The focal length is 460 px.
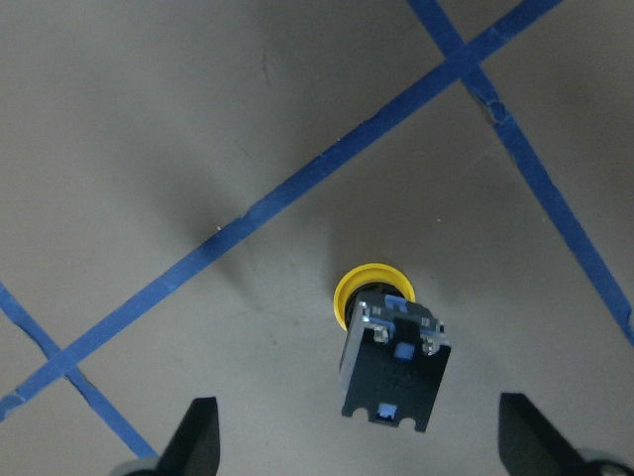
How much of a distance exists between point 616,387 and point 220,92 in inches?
9.51

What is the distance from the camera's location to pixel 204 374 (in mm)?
233

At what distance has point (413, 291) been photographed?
0.22 metres

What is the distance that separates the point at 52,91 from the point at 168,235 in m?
0.08

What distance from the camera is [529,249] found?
21.7cm

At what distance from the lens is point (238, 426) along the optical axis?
0.786 feet

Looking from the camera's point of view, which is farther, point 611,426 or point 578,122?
point 611,426

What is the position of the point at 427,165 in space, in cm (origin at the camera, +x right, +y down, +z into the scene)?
(4.9, -3.4, 20.9)

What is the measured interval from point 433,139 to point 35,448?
0.26 m

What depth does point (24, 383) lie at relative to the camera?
0.771ft

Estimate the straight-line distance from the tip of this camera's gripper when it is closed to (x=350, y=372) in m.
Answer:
0.01

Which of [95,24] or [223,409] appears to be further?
[223,409]

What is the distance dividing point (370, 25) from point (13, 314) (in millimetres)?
219

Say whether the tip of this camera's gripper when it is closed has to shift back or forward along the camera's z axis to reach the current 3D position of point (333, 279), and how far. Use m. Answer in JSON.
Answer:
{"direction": "forward", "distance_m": 0.061}

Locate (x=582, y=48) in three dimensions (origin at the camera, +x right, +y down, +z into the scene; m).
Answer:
(0.114, -0.083, 0.198)

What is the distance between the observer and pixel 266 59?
0.20 metres

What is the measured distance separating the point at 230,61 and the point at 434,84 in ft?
0.29

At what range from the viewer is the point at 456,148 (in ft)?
0.68

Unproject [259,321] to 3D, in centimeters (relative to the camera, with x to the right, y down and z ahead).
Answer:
(-3.0, 4.0, 22.7)

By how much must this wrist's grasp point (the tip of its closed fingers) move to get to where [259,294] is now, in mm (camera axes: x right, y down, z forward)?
(-42, -31, 63)

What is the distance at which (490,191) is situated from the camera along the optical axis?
211mm

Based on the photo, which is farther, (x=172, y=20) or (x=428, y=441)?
(x=428, y=441)

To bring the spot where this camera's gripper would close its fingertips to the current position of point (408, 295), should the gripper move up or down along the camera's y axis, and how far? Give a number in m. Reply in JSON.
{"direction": "up", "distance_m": 0.031}

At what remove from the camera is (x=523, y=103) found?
203 millimetres

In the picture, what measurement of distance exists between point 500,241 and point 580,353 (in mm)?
72
